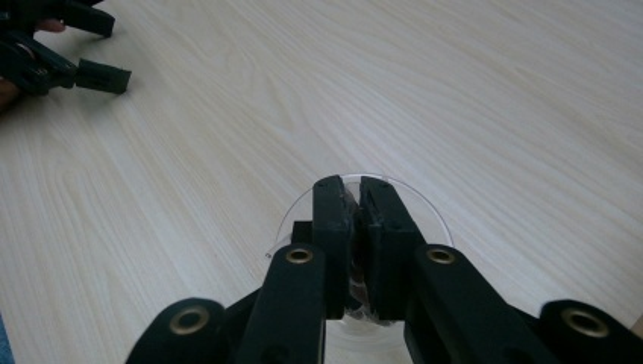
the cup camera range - 236 millimetres
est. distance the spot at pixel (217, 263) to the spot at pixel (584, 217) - 255 millimetres
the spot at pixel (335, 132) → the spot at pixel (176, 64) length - 180 millimetres
